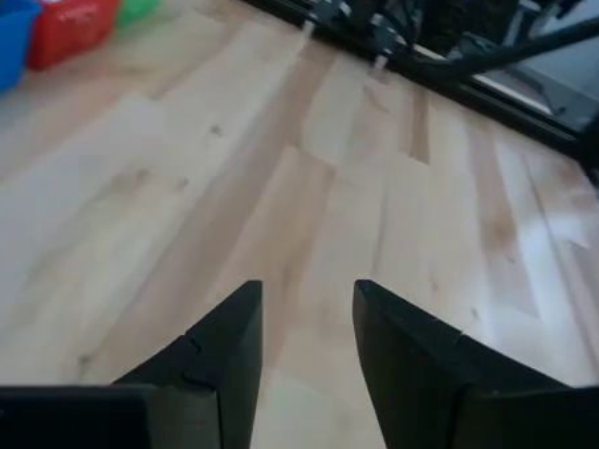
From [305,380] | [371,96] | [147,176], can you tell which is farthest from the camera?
[371,96]

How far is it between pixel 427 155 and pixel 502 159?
12.7 cm

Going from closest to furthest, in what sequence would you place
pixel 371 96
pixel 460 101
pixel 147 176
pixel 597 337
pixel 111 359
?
pixel 111 359, pixel 147 176, pixel 597 337, pixel 371 96, pixel 460 101

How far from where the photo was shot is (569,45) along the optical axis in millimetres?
541

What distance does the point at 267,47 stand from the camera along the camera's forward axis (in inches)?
19.55

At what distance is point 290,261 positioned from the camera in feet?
0.880

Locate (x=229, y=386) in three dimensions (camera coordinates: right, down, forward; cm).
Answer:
(-1.0, 2.4, 6.3)

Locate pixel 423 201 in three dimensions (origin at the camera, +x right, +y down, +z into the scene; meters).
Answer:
(0.107, -0.019, 0.379)

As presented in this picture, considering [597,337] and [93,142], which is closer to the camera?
[93,142]

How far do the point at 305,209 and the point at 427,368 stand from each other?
244 millimetres

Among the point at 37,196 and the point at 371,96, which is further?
the point at 371,96

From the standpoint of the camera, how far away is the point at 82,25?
0.318 m

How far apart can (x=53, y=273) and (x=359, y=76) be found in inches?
17.39

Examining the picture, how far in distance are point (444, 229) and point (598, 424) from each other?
0.335 meters

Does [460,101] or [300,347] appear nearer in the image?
[300,347]

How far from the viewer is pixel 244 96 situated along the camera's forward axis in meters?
0.395

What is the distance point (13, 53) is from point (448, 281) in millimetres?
330

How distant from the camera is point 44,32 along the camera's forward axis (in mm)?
279

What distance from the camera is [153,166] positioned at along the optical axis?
28.2cm

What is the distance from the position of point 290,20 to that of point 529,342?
48.9cm

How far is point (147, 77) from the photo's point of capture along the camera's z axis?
0.358 meters

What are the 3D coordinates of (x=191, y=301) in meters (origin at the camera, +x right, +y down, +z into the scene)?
(-0.056, 0.040, 0.220)

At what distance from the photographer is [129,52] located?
375mm
